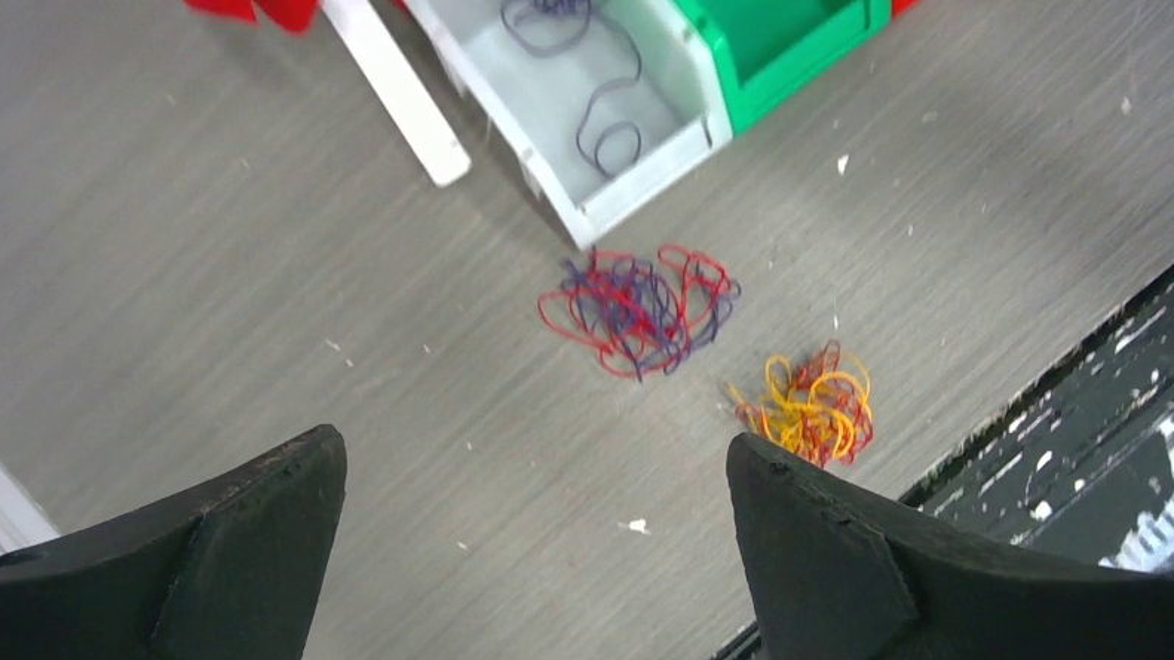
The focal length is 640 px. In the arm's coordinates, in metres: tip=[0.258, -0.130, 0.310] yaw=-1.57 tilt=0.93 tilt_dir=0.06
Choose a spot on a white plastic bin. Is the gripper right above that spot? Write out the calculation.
White plastic bin: pixel (533, 89)
Spot straight below the gripper: (574, 409)
Error right in the image ≈ -0.026 m
Error up in the image ≈ 0.218 m
Image right, in the arm's axes = (cos(yaw), sin(yaw)) = (cos(-1.57), sin(-1.57)) = (0.001, -1.000)
Image up, in the arm's axes = (-sin(yaw), cos(yaw)) = (1.000, 0.001)
Move = error right × image right + error up × image up = -0.026 × (0.001, -1.000) + 0.218 × (1.000, 0.001) = (0.218, 0.026) m
Target = tip + move = (0.258, -0.130) + (0.218, 0.026) = (0.476, -0.104) m
Length of the move = √(0.218² + 0.026²) = 0.220 m
Lined up (within 0.02 m)? 0.220 ≥ 0.02, so no
